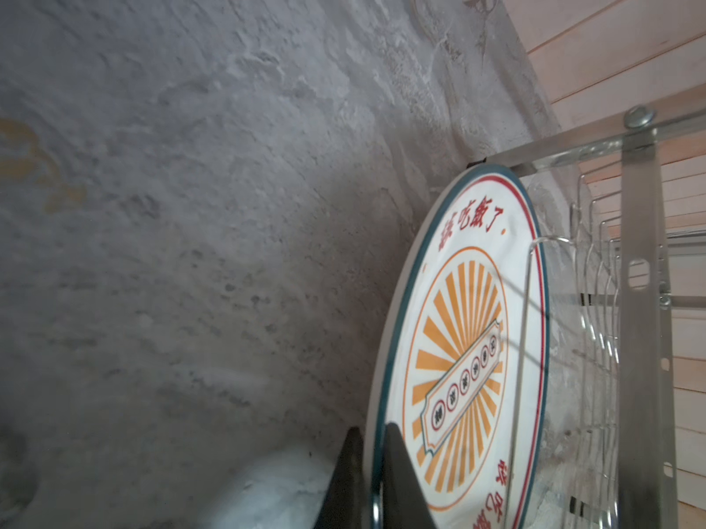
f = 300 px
The sunburst plate located at (461, 344) sits 0.148 m from the camera.
The surface at (290, 165) appears at a camera distance of 0.103 m.
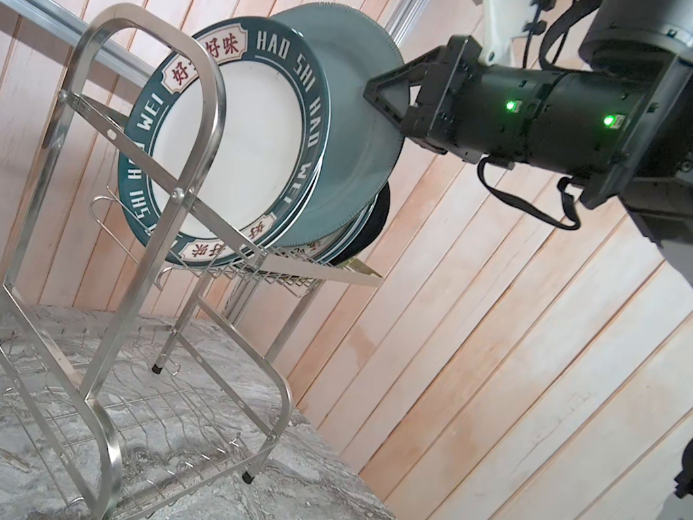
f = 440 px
The dish rack located at (217, 116) sits 0.285 m from the camera.
The surface at (677, 188) appears at a camera distance of 0.319 m.
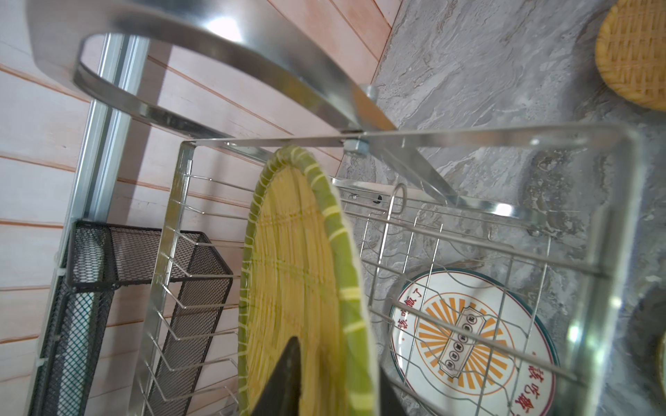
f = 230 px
The surface at (513, 325) sits 0.298 m from the camera.
The surface at (280, 378) appears at a camera distance of 0.072 m.
